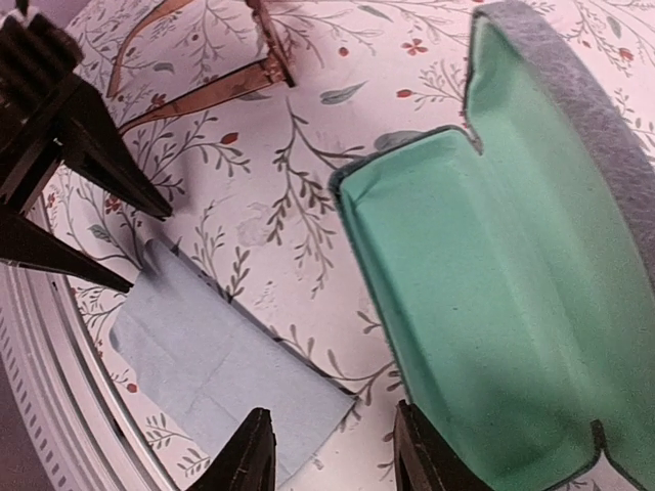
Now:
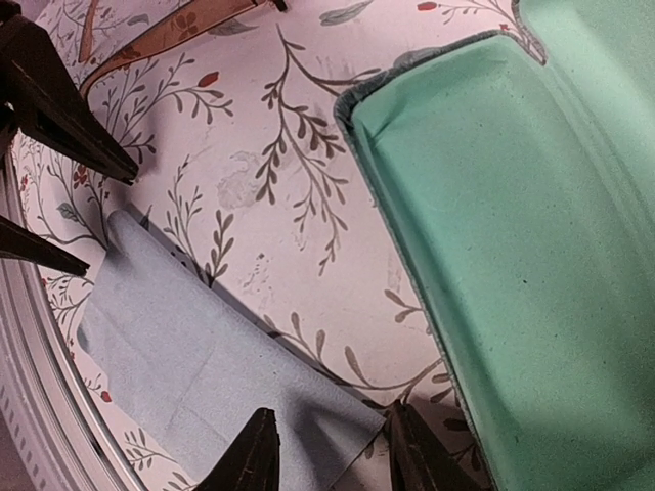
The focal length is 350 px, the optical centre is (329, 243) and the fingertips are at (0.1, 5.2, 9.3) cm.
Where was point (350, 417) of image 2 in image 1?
[329, 400]
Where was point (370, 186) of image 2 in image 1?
[350, 239]
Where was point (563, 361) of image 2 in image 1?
[482, 365]
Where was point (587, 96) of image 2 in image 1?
[509, 181]
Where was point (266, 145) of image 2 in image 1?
[276, 200]
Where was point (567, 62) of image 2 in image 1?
[498, 155]
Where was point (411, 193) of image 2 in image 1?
[379, 244]
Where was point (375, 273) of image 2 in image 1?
[350, 299]
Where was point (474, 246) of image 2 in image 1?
[421, 282]
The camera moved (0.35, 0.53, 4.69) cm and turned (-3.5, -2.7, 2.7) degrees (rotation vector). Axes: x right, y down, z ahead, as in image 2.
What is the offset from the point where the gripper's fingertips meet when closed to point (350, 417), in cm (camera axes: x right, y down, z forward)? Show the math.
Same point in image 1: (329, 400)
Lens distortion: large, but it mostly cancels out here
Corrected for the turn = (329, 400) rotated by (3.5, 2.7, -2.7) degrees = (352, 375)
Parallax in y = 375 − 417 = -42 px
Pixels from centre = 375 − 243 = 132 px
Depth = (focal length × move down − pixels from centre × move ahead) / parallax = (350 × 0.53 − 132 × 4.69) / (-42) = (185.5 − 619.08) / (-42) = -433.58 / (-42) = 10.3 cm
Right of the camera ≈ 0.7 cm
Down from the camera ≈ 5.6 cm
From the fingertips = (right, down, depth) − fingertips = (0.7, 5.6, 10.3) − (0.1, 5.2, 9.3) = (0.6, 0.4, 1.0) cm
If I closed now, would that point be between the fingertips? maybe
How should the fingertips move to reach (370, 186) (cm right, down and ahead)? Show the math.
Same point in image 1: (350, 239)
Lens distortion: small
Corrected for the turn = (350, 239) rotated by (3.5, 2.7, -2.7) degrees = (366, 216)
Parallax in y = 216 − 186 = 30 px
Pixels from centre = 216 − 243 = -27 px
Depth = (focal length × move down − pixels from centre × move ahead) / parallax = (350 × 0.53 − (-27) × 4.69) / 30 = (185.5 − (-126.63)) / 30 = 312.13 / 30 = 10.4 cm
Right of the camera = (x − centre x) × depth / focal length = (370 − 329) × 10.4 / 350 = 1.2 cm
Down from the camera = (y − centre y) × depth / focal length = (186 − 243) × 10.4 / 350 = -1.7 cm
From the fingertips = (right, down, depth) − fingertips = (1.2, -1.7, 10.4) − (0.1, 5.2, 9.3) = (1.1, -6.9, 1.1) cm
If I closed now, would that point be between the fingertips? no
